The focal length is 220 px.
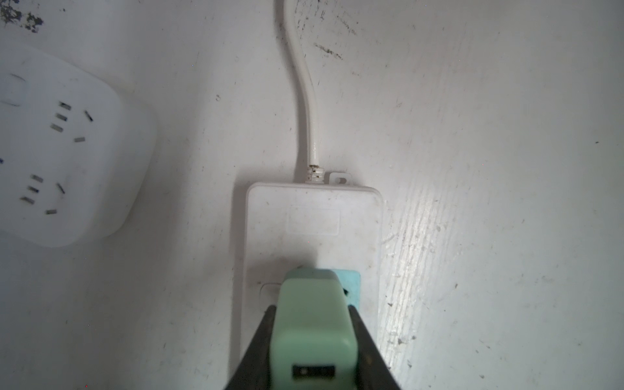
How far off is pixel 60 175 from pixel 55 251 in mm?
70

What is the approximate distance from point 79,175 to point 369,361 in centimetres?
16.9

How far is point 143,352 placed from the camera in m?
0.16

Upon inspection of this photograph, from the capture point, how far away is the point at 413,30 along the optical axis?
14.9 cm

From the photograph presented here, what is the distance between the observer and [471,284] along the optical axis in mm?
152

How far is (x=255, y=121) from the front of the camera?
0.497ft

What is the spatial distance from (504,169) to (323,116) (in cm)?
12.9

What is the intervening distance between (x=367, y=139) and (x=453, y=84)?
0.07m

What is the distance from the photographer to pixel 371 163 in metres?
0.15

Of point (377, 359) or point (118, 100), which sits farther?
point (118, 100)

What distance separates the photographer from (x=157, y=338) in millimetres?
156

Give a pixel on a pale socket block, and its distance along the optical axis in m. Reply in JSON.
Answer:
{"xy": [61, 152], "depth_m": 0.124}

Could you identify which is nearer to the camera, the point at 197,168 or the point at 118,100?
the point at 118,100

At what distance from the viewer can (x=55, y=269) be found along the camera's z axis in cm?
15.6

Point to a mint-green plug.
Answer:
(312, 324)

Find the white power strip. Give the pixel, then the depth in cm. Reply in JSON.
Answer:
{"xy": [312, 219], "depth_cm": 12.2}

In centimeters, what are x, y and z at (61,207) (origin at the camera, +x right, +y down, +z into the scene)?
(-14.2, 0.9, 12.5)

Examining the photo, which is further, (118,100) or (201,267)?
(201,267)

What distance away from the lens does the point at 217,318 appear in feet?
0.51

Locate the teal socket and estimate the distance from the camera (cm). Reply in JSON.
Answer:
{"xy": [354, 283], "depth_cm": 12.2}

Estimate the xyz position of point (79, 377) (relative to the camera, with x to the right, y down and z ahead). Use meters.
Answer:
(-0.166, 0.126, 0.157)
